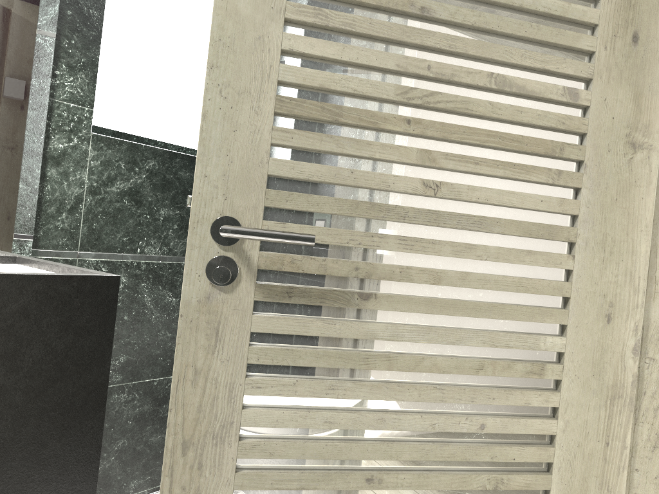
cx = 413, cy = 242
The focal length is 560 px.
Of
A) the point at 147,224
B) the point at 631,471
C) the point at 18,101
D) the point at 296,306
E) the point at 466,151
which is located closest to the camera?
the point at 296,306

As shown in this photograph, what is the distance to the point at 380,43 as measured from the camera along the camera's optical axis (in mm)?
1238

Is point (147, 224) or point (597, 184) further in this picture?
point (147, 224)

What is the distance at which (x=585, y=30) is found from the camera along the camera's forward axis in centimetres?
136

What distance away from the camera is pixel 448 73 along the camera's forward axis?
126 cm

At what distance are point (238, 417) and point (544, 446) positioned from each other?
71cm

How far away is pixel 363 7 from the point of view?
1.23 m

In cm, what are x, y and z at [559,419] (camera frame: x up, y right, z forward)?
(-42, 35, 134)

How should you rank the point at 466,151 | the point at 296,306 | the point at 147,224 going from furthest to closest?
the point at 147,224
the point at 466,151
the point at 296,306

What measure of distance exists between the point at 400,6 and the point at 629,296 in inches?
34.0

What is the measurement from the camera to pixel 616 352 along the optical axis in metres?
1.37

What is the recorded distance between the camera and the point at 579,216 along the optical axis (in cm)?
134

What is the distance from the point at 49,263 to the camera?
6.07 ft

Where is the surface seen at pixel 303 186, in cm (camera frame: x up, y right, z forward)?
(12, -24, 120)

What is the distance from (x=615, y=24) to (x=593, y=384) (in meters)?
0.87

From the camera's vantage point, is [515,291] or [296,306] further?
[515,291]

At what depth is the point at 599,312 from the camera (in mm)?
1357

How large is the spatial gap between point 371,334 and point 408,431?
9.6 inches

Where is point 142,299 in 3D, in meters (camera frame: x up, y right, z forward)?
(-0.24, -1.17, 2.42)

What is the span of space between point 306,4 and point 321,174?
356 millimetres

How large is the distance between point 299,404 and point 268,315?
206mm

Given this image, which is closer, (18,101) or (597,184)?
(597,184)

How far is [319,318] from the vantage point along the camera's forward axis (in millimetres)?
1210
